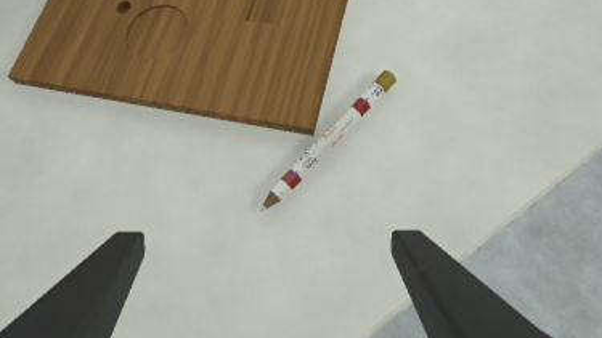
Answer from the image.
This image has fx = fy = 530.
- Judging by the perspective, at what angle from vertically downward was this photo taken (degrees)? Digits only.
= 22
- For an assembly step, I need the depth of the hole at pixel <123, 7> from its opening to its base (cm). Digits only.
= 0.8
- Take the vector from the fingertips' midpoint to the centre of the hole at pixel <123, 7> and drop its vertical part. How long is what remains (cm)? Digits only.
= 24.6
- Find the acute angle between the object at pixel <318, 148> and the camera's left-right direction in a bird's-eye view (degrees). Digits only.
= 47
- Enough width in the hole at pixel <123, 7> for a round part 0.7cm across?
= yes
